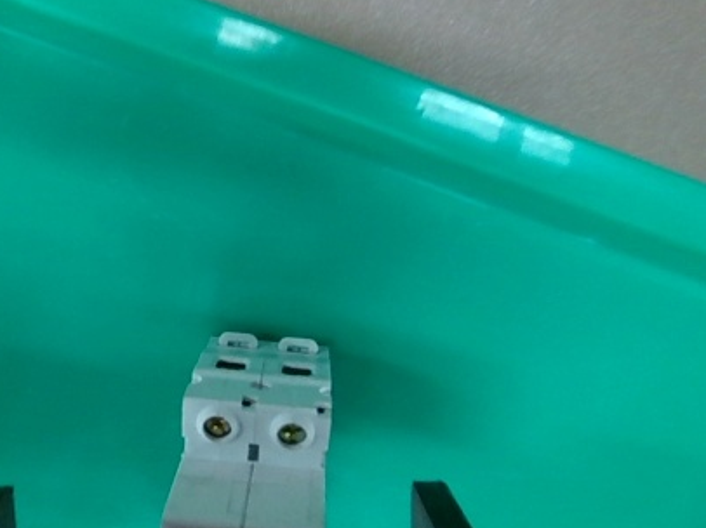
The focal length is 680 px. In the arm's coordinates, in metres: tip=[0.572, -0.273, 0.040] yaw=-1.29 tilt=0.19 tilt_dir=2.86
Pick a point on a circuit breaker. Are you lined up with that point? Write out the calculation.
Circuit breaker: at (246, 527)
Spot straight below the gripper: (213, 495)
Error right in the image ~ 0.010 m
Error up in the image ~ 0.009 m (measured in the arm's xy plane; from this camera angle, the point appears below the landing spot)
Image right, in the arm's axes = (cos(yaw), sin(yaw)) = (cos(-1.29), sin(-1.29)) = (0.277, -0.961)
Image up, in the arm's axes = (-sin(yaw), cos(yaw)) = (0.961, 0.277)
Move = error right * image right + error up * image up = 0.010 * (0.277, -0.961) + 0.009 * (0.961, 0.277) = (0.011, -0.007) m
Target = tip + move = (0.572, -0.273) + (0.011, -0.007) = (0.583, -0.280) m
Length of the move = sqrt(0.011**2 + (-0.007)**2) = 0.013 m
Lined up (within 0.02 m)? 0.013 < 0.02, so yes
